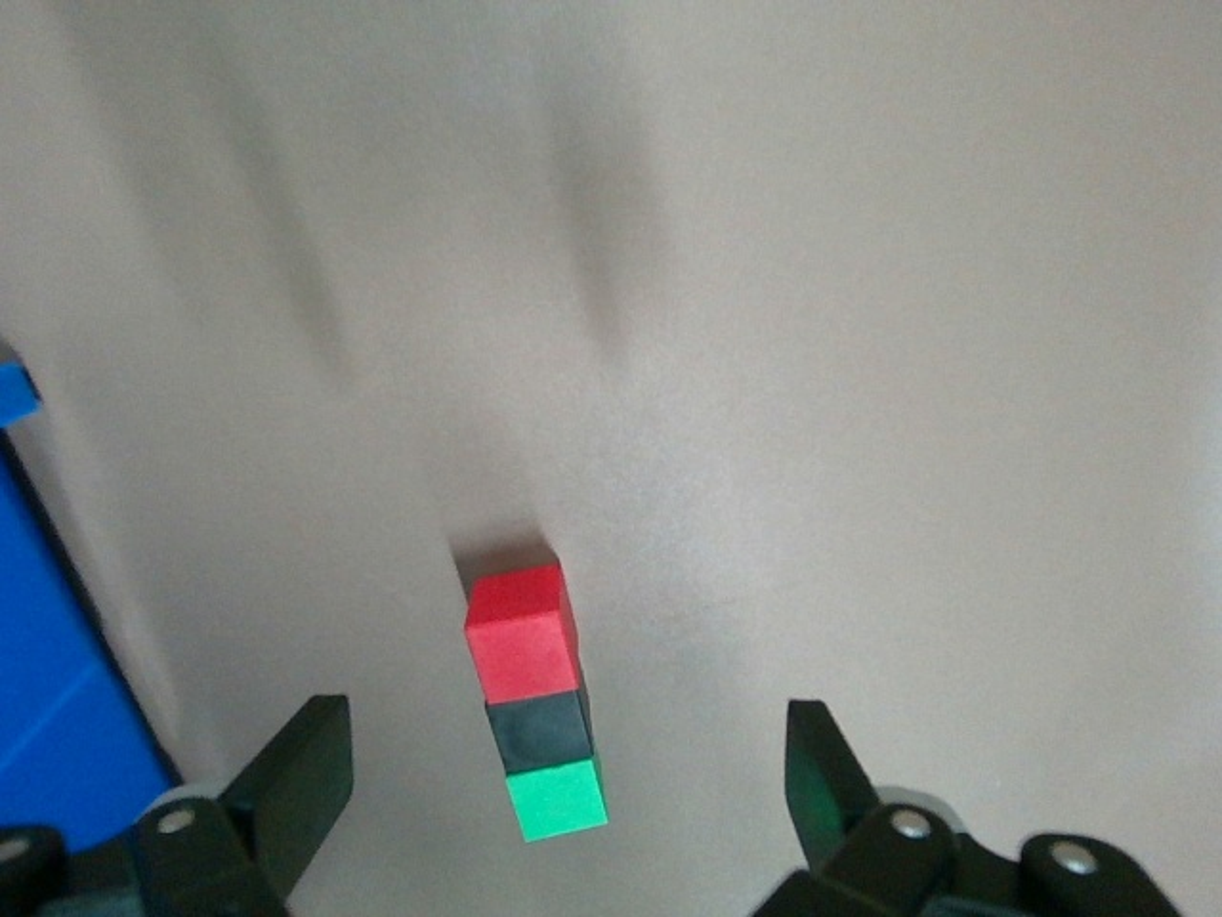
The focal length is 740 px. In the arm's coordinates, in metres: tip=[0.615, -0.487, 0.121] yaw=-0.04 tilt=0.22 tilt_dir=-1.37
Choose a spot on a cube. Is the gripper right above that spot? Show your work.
Cube: at (527, 648)
Going straight down, the gripper lands at: (570, 548)
Gap right in the image ≈ -0.013 m
Gap up in the image ≈ -0.014 m
Image right, in the arm's axes = (cos(yaw), sin(yaw)) = (cos(-0.04), sin(-0.04)) = (0.999, -0.040)
Image up, in the arm's axes = (-sin(yaw), cos(yaw)) = (0.040, 0.999)
Move = gap right · image right + gap up · image up = -0.013 · (0.999, -0.040) + (-0.014) · (0.040, 0.999) = (-0.014, -0.013) m
New position = tip + move = (0.615, -0.487) + (-0.014, -0.013) = (0.601, -0.500) m
Distance to move = √((-0.014)² + (-0.013)²) = 0.019 m
Lined up (within 0.02 m)? 0.019 < 0.02, so yes
